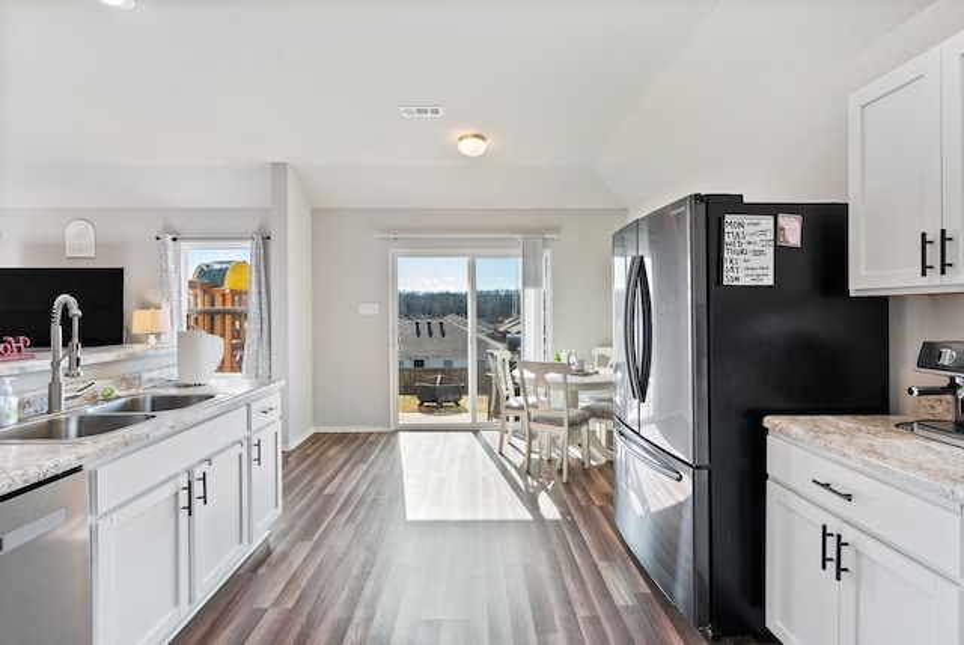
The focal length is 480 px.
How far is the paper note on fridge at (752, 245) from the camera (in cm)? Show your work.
Endpoints: (747, 214), (747, 286)
Actual size ~ 27.7 cm
Size in pixels = 286 - 214 = 72 px
Distance from the camera = focal length * actual size / size in pixels = 480 * 27.7 / 72 = 184.7 cm
